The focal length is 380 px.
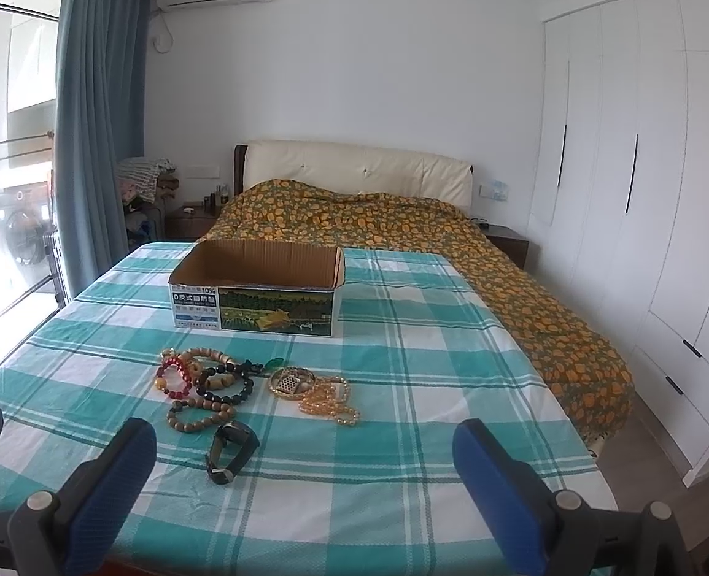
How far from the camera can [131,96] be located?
221.1cm

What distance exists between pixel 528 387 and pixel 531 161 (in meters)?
2.846

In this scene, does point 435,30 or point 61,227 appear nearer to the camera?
point 61,227

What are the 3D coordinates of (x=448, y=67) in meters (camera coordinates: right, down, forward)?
(0.763, -1.673, 2.461)

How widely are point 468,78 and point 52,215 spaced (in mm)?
3028

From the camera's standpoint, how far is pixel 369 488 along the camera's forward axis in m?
0.345

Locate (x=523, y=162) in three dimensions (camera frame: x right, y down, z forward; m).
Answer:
(1.426, -1.037, 2.790)

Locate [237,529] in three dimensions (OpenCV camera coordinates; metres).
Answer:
(-0.100, 0.218, 0.277)

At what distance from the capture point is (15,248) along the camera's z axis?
188.0cm

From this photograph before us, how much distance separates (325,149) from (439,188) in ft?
2.821

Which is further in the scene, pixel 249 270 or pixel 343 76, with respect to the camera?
pixel 343 76

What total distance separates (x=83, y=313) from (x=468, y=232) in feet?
7.463

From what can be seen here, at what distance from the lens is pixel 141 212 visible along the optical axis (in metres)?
2.253

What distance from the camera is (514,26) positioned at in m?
2.329

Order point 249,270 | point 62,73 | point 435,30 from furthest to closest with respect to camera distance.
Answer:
1. point 435,30
2. point 62,73
3. point 249,270

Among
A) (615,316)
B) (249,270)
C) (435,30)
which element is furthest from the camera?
(435,30)

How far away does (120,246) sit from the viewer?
193.5 cm

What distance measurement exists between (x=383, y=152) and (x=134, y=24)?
209.7cm

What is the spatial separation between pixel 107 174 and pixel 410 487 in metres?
2.198

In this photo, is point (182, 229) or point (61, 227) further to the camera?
point (182, 229)

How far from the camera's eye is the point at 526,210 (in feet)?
9.663

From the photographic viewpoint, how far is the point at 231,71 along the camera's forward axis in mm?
2351

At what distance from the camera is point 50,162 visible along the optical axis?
1606mm
